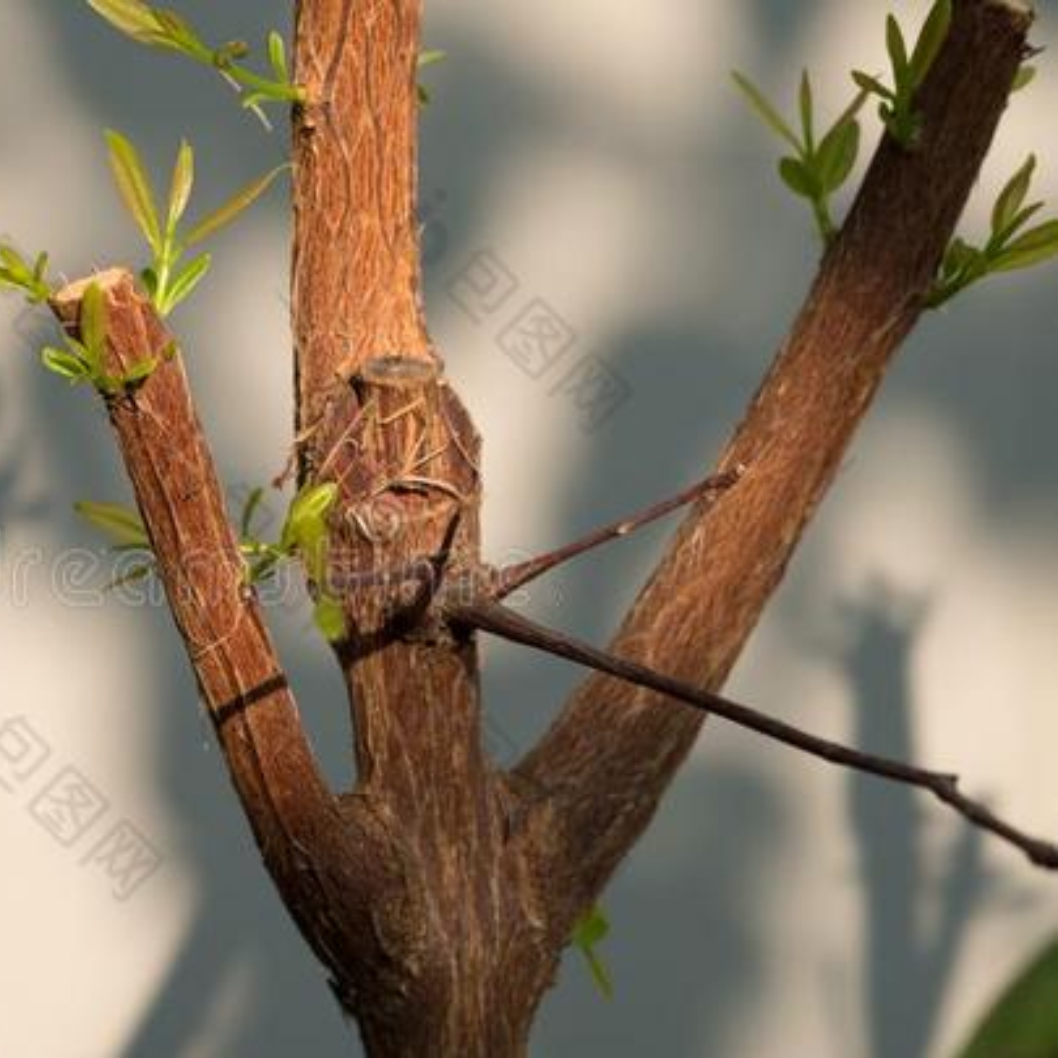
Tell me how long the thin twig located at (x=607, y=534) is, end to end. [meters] Roughly 0.071 m
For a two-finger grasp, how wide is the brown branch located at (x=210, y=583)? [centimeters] Roughly 2.0 cm
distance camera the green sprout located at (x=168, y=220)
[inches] Roughly 35.5 in
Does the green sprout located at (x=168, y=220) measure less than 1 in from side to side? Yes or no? No
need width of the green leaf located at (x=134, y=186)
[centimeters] Roughly 0.9 cm
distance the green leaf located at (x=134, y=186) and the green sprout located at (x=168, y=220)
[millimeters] Roughly 14 mm
